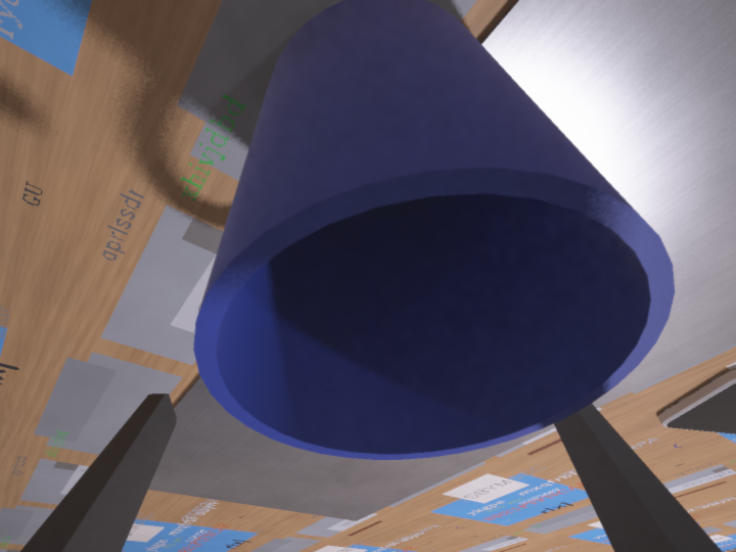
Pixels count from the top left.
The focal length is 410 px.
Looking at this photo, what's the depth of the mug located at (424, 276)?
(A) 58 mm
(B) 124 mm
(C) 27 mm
B
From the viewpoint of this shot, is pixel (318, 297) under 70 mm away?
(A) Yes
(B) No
B
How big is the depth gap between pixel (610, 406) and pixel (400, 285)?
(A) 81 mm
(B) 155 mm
B
